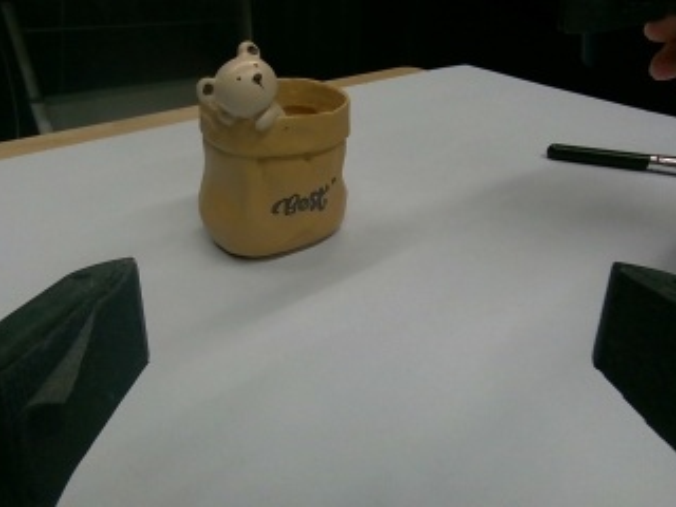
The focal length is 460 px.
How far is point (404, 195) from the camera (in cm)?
32.0
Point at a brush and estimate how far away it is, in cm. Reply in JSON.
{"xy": [651, 161], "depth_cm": 35.6}
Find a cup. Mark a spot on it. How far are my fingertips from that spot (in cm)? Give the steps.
Where the fingertips would meet: pixel (362, 284), depth ≈ 11.4 cm
Cup: pixel (273, 170), depth ≈ 22.1 cm
Forward = object depth - fingertip depth = 22.1 - 11.4 = 10.7 cm
Right of the fingertips ≈ -3.4 cm
Down from the fingertips ≈ -4.8 cm
Straight-line distance = √(forward² + right² + down²) = √(10.7² + (-3.4)² + (-4.8)²) = 12.2 cm
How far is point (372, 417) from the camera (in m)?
0.17
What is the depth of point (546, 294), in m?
0.23
